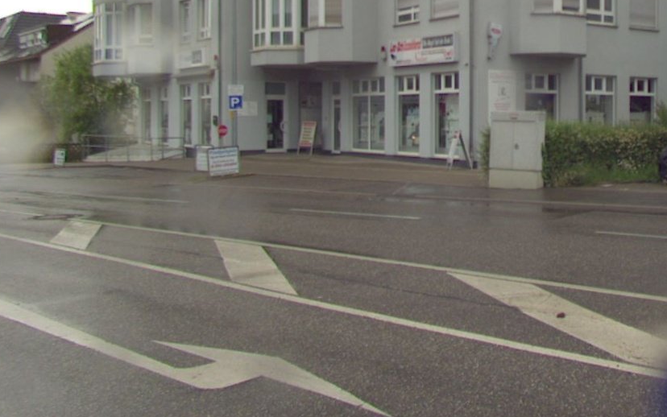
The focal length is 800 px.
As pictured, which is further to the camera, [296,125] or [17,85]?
[17,85]

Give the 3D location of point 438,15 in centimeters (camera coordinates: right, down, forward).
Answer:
(304, -545, 2291)

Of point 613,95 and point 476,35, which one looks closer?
point 476,35

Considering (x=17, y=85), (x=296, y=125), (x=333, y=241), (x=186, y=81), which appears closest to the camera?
(x=333, y=241)

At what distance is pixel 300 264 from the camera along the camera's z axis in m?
30.8

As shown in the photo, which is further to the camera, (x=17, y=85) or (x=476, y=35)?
(x=17, y=85)

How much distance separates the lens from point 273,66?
2754 centimetres

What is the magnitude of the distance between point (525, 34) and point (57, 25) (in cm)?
6467

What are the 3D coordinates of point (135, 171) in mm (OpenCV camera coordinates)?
(-6625, -1302, 28971)

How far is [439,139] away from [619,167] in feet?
23.8

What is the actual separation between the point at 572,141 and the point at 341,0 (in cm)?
1134

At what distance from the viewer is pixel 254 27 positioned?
2851 cm

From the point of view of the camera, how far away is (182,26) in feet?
109

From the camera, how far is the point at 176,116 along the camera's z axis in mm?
33684

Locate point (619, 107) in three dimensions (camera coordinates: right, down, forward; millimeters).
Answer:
(8943, -3005, 24095)

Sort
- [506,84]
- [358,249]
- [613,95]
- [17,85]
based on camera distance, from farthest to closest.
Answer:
[17,85]
[613,95]
[506,84]
[358,249]

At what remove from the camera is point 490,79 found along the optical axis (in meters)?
21.6

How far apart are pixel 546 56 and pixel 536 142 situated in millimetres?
7200

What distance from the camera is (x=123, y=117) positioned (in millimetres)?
44592

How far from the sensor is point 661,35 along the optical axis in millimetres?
24833

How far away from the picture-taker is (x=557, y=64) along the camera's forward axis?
22680mm

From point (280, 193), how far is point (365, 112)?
11.9 m

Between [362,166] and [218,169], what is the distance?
4.83m
